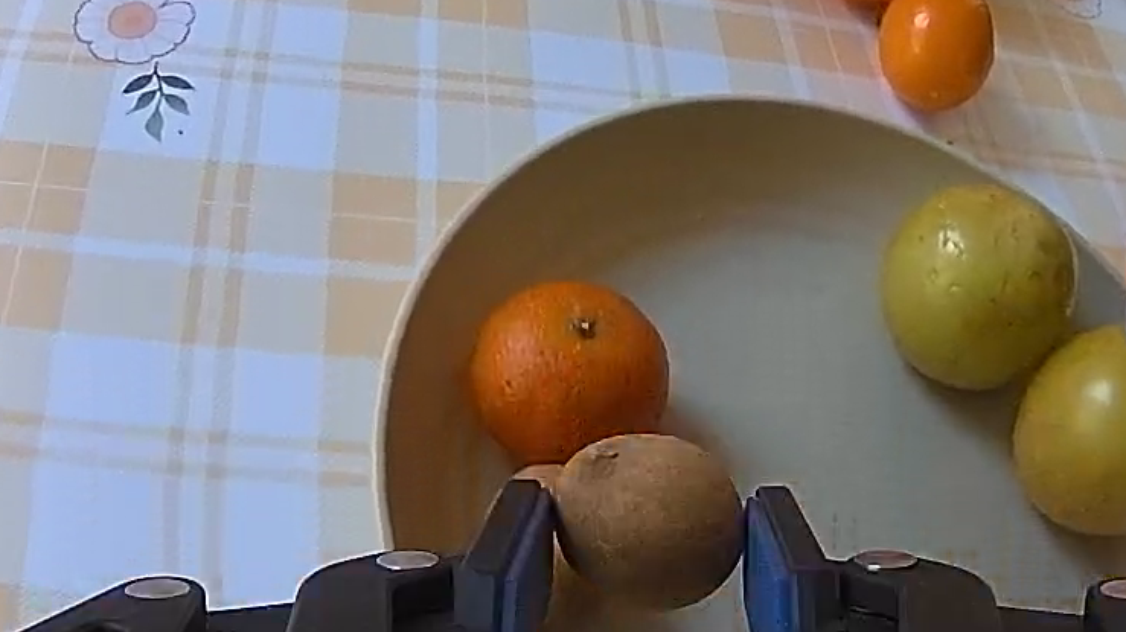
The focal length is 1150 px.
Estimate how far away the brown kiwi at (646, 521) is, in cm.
15.4
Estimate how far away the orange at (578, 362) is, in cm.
21.5
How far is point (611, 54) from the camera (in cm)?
30.7
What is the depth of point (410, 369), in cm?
20.2
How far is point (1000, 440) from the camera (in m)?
0.26
